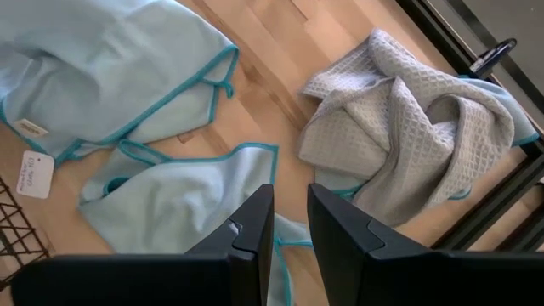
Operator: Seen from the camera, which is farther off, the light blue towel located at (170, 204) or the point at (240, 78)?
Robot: The point at (240, 78).
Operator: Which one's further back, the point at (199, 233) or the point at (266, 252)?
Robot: The point at (199, 233).
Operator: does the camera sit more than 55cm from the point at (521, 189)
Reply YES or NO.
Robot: NO.
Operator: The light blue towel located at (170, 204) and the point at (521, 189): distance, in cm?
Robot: 42.3cm.
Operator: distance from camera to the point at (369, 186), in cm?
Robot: 31.6cm.
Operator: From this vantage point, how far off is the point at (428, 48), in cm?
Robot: 38.6cm.
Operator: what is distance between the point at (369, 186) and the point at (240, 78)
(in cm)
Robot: 20.5cm.
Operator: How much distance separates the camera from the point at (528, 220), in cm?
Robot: 34.6cm.
